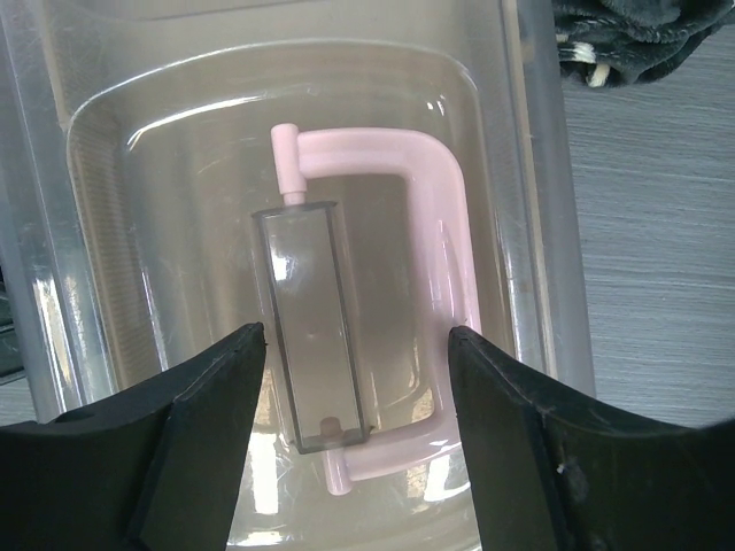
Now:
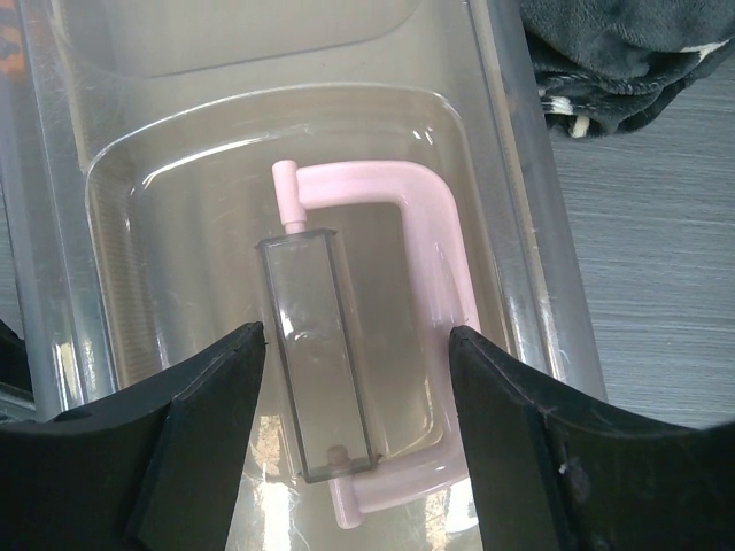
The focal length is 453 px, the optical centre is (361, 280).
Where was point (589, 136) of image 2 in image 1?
[607, 85]
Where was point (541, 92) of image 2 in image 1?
[564, 37]
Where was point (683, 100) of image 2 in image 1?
[707, 48]
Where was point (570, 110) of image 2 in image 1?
[592, 58]
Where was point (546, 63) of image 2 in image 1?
[575, 7]
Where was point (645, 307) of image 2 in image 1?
[645, 263]
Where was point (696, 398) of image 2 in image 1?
[684, 351]
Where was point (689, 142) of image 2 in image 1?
[707, 95]
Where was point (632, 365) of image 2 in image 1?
[627, 319]
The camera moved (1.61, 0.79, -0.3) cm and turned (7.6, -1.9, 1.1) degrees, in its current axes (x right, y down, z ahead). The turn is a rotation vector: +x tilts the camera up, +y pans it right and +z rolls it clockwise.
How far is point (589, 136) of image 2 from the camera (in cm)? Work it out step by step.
Same point in image 1: (607, 85)
Lens distortion: small
With the camera's turn undone = (607, 85) rotated by (-7.6, 1.9, -1.1) degrees = (611, 145)
Parallax in x = 611 − 589 = 22 px
Pixels from centre = 611 − 361 = 250 px
Depth = (focal length × move right − pixels from centre × move ahead) / parallax = (453 × 1.61 − 250 × (-0.3)) / 22 = (729.33 − (-75)) / 22 = 804.33 / 22 = 36.6 cm
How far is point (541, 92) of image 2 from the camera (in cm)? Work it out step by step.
Same point in image 1: (564, 37)
Lens distortion: small
With the camera's turn undone = (564, 37) rotated by (-7.6, 1.9, -1.1) degrees = (566, 103)
Parallax in x = 566 − 541 = 25 px
Pixels from centre = 566 − 361 = 205 px
Depth = (focal length × move right − pixels from centre × move ahead) / parallax = (453 × 1.61 − 205 × (-0.3)) / 25 = (729.33 − (-61.5)) / 25 = 790.83 / 25 = 31.6 cm
